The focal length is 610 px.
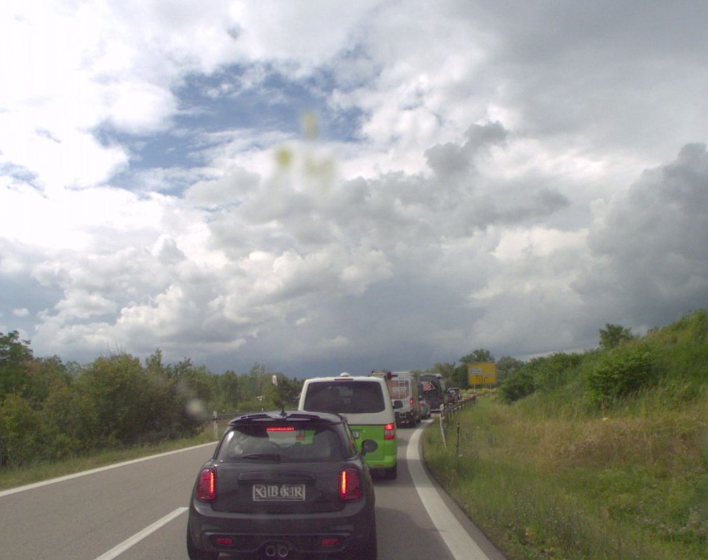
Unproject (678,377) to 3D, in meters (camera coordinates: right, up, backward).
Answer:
(11.37, -3.53, -22.70)

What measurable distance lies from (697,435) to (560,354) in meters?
54.3

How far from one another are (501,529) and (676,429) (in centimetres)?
633

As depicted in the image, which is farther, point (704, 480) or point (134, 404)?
point (134, 404)

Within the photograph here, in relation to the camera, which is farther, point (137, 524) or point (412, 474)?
point (412, 474)

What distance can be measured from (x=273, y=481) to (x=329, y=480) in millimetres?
498

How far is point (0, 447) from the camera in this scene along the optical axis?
1924 cm

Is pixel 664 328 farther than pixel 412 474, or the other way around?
pixel 664 328

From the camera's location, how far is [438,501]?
864 centimetres

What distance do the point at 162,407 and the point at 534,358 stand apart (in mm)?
55294

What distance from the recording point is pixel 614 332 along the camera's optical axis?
249 feet

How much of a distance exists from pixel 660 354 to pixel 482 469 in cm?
1522

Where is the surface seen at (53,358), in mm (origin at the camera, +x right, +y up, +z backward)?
(-38698, -9753, -74610)

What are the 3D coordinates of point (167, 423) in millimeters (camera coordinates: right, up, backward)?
(-9538, -7135, -29467)

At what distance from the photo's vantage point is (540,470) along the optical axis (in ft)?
43.8

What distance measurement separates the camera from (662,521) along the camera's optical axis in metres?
8.04

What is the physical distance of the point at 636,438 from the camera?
12863 mm

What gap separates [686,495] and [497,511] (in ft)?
8.55

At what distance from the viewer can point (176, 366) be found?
1262 inches

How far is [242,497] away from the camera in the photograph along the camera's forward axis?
509 centimetres

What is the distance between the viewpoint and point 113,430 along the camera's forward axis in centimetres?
2796

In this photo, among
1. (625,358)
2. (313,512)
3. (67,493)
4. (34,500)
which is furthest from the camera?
(625,358)

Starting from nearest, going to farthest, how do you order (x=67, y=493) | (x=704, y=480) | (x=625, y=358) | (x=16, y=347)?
(x=704, y=480) < (x=67, y=493) < (x=625, y=358) < (x=16, y=347)
